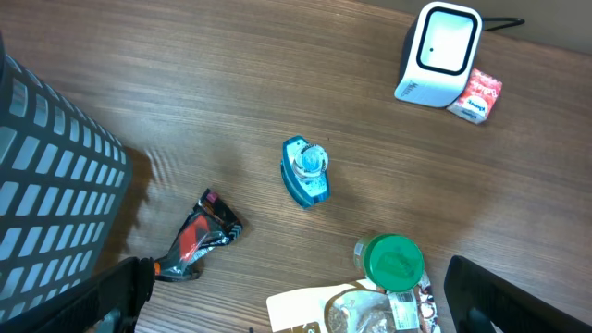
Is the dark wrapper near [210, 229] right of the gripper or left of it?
Left
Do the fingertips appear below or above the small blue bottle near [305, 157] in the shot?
Below
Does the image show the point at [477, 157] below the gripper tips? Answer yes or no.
No
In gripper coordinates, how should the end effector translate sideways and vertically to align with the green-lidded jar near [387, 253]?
Right: 10.7 centimeters, then down: 17.4 centimeters
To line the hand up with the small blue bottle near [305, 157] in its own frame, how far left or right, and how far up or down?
Right: 0.9 centimeters, then down: 4.1 centimeters
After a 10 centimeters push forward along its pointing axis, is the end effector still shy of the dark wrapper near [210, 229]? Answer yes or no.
Yes
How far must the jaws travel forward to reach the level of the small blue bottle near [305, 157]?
17.9 centimeters
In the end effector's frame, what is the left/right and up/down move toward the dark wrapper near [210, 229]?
Left: 11.8 centimeters, then down: 18.5 centimeters
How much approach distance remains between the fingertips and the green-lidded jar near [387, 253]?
20.0 centimeters
